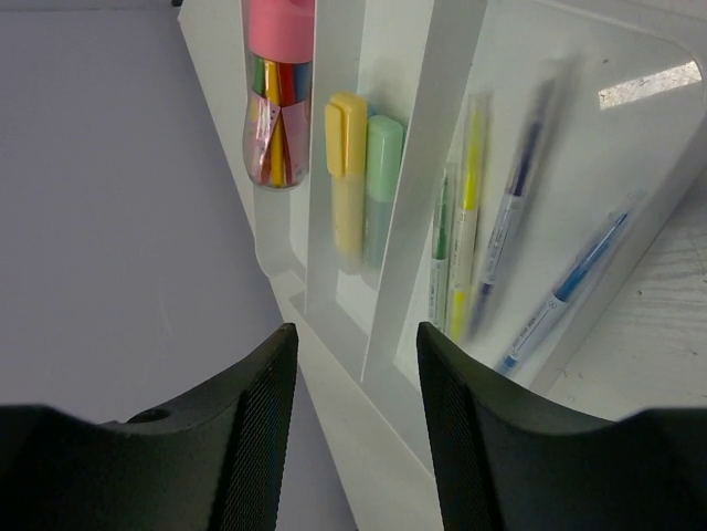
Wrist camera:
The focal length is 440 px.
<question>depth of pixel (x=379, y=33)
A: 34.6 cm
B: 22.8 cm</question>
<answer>B</answer>
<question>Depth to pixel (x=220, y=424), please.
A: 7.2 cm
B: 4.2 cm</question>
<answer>A</answer>
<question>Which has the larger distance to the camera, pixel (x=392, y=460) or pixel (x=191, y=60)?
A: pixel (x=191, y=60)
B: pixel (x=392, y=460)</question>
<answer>A</answer>
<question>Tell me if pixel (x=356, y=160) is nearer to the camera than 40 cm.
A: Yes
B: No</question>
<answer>A</answer>
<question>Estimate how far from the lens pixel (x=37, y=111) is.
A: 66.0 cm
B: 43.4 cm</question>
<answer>B</answer>
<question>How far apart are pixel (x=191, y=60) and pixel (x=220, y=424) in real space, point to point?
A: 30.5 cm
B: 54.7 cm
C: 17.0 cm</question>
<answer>B</answer>
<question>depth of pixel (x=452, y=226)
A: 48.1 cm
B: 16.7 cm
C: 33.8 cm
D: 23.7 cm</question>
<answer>D</answer>
